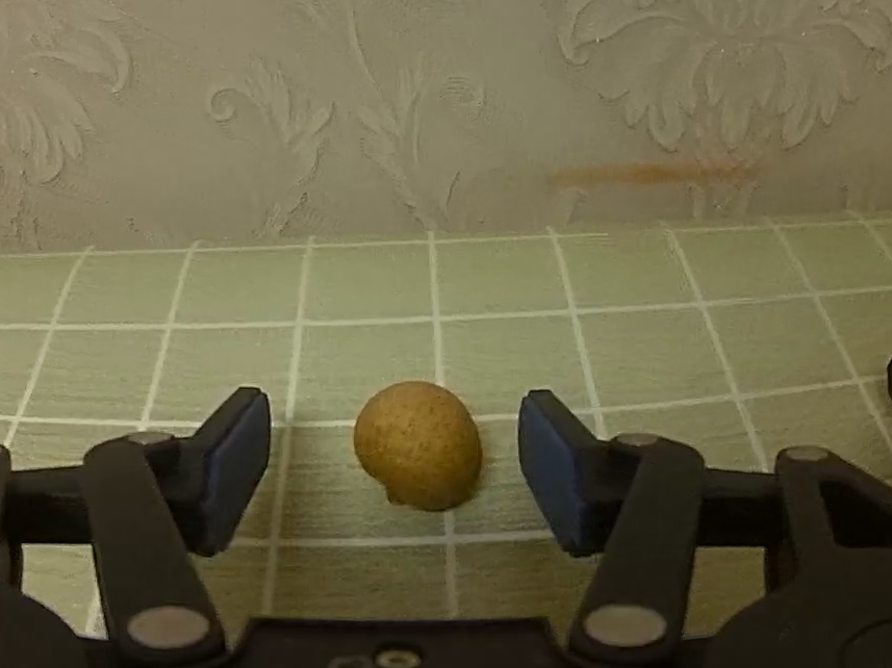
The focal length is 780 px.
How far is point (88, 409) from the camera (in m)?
0.184
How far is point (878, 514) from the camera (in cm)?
7.7
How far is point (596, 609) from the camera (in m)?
0.063
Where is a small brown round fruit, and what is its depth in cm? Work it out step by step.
Pixel: (415, 434)
Edge pixels: (374, 478), (469, 415)
Size in pixels = √((469 − 374)² + (478 − 415)²) = 114 px
True size ≈ 2.3 cm
Depth = focal length × true size ÷ size in pixels = 780 × 2.3 ÷ 114 = 15.7 cm
